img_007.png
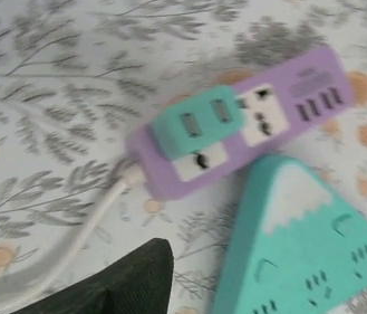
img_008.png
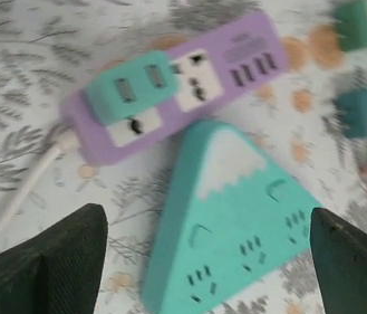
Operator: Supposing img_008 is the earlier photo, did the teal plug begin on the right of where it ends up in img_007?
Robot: no
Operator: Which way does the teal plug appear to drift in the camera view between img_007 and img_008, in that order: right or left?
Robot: left
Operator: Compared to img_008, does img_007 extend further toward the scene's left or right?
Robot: left
